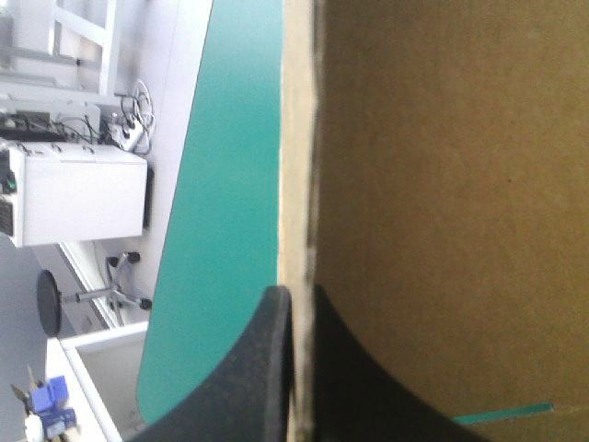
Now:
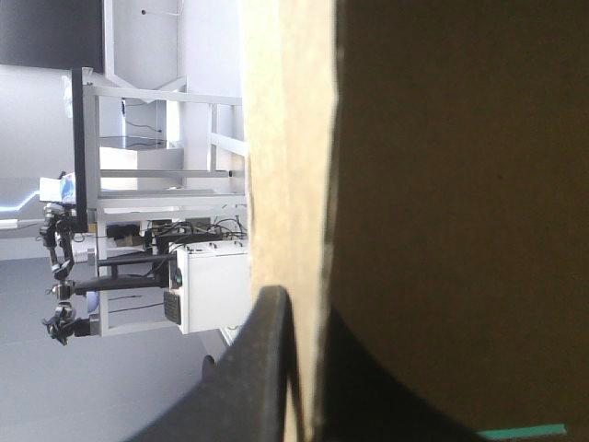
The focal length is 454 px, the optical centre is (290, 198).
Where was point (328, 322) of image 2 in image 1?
on the gripper
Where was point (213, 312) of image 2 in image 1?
[54, 224]
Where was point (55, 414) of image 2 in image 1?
out of view
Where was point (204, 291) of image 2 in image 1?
[44, 200]
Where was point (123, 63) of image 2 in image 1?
out of view
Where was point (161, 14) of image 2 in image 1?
out of view
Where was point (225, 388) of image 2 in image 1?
on the gripper
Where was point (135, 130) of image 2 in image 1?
out of view
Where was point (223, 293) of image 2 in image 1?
[67, 204]
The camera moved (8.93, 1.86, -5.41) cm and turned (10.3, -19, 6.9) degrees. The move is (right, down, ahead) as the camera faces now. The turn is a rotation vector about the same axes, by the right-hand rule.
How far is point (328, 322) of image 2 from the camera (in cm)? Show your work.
Match in image 1: it moves with the camera, so can't triangulate
Depth by eye ~ 9.4 cm
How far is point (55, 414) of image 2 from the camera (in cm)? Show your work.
Match in image 1: out of view, so can't triangulate
Depth by eye ~ 272.5 cm
